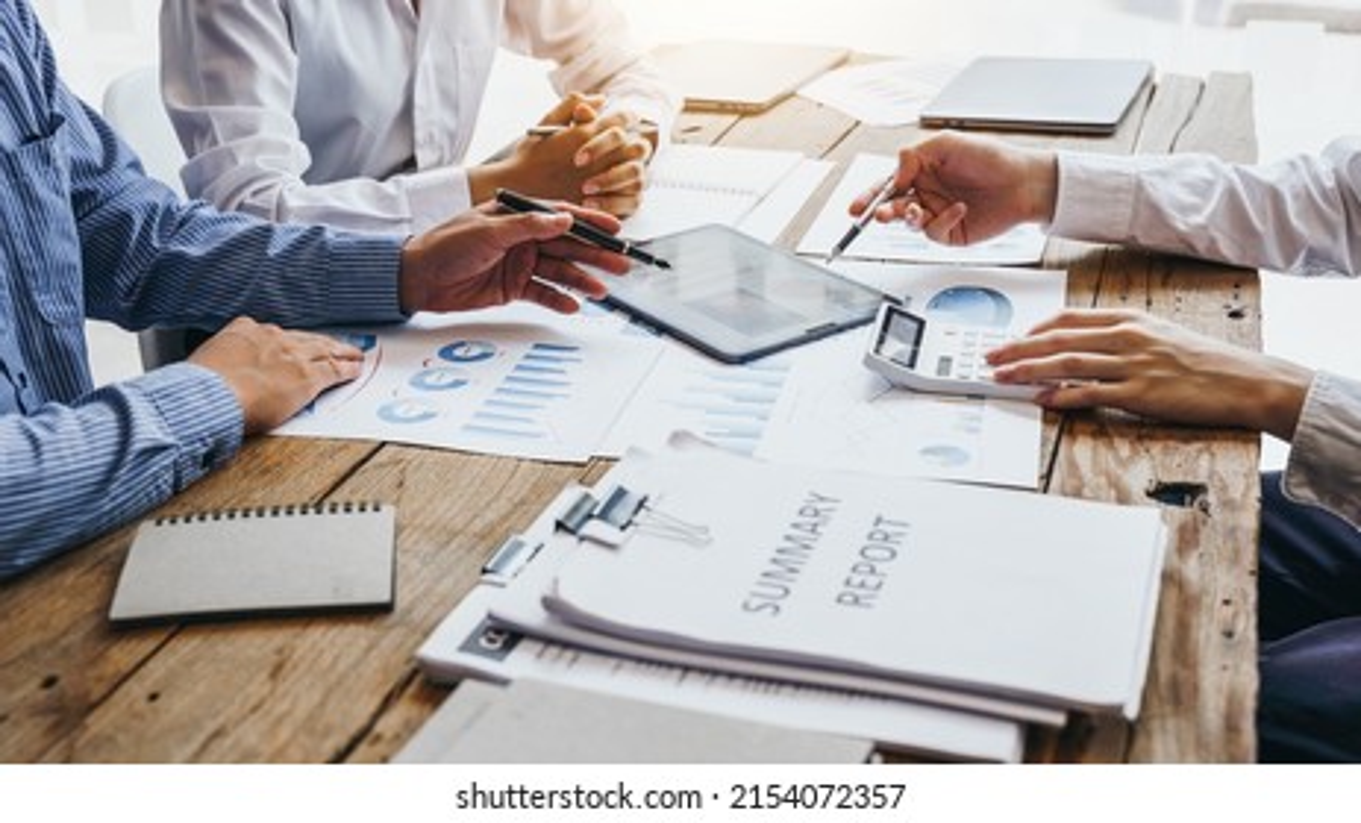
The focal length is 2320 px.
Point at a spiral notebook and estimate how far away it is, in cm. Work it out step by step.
Location: (260, 562)
Opposite edges: (119, 577), (392, 551)
Size in pixels = √((392 − 119)² + (577 − 551)²) = 274 px
Real size ≈ 15.5 cm
Depth = focal length × real size ÷ size in pixels = 2320 × 15.5 ÷ 274 = 131.2 cm
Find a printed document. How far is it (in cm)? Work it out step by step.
Location: (880, 577)
Opposite edges: (580, 548), (1150, 606)
Size in pixels = √((1150 − 580)² + (606 − 548)²) = 573 px
Real size ≈ 30.9 cm
Depth = focal length × real size ÷ size in pixels = 2320 × 30.9 ÷ 573 = 125.1 cm
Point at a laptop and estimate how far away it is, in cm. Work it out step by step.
Location: (1039, 95)
Opposite edges: (924, 107), (1150, 80)
Size in pixels = √((1150 − 924)² + (107 − 80)²) = 228 px
Real size ≈ 21.6 cm
Depth = focal length × real size ÷ size in pixels = 2320 × 21.6 ÷ 228 = 219.8 cm
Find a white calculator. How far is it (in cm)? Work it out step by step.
Location: (936, 354)
Opposite edges: (871, 339), (1039, 386)
Size in pixels = √((1039 − 871)² + (386 − 339)²) = 174 px
Real size ≈ 11.6 cm
Depth = focal length × real size ÷ size in pixels = 2320 × 11.6 ÷ 174 = 154.7 cm
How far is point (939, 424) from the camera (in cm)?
147.1
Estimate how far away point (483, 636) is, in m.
1.25
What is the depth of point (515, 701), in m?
1.19
